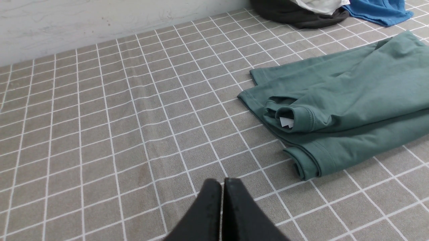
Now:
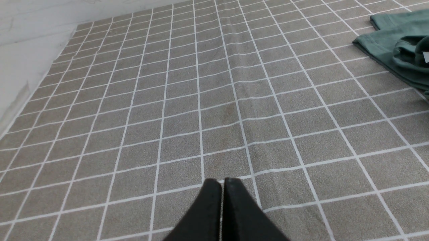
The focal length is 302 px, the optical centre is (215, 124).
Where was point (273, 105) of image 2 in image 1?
[180, 163]
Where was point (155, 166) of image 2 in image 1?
[80, 237]
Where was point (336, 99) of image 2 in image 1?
[226, 153]
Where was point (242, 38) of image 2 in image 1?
[148, 91]
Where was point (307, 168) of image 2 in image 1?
hidden
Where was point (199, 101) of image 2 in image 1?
[115, 163]
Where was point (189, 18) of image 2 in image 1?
[94, 67]
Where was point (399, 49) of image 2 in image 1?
[267, 109]
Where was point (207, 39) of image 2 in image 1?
[115, 93]
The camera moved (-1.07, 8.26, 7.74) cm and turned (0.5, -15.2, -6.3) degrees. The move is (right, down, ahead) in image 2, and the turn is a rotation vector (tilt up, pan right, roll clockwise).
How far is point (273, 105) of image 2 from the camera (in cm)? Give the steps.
In image 1: (180, 163)
Lens distortion: small
With the camera's turn undone = (180, 163) rotated by (-0.5, 15.2, 6.3) degrees = (256, 166)
Parallax in y = 166 − 105 = 61 px
Pixels from centre = 166 − 124 = 42 px
Depth = (focal length × move down − pixels from centre × move ahead) ÷ parallax = (302 × 8.26 − 42 × 7.74) ÷ 61 = (2494.52 − 325.08) ÷ 61 = 2169.44 ÷ 61 = 35.6 cm
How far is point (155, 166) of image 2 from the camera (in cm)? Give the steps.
In image 1: (80, 237)
Lens distortion: small
With the camera's turn undone = (80, 237) rotated by (-0.5, 15.2, 6.3) degrees = (157, 221)
Parallax in y = 221 − 166 = 55 px
Pixels from centre = 221 − 124 = 97 px
Depth = (focal length × move down − pixels from centre × move ahead) ÷ parallax = (302 × 8.26 − 97 × 7.74) ÷ 55 = (2494.52 − 750.78) ÷ 55 = 1743.74 ÷ 55 = 31.7 cm
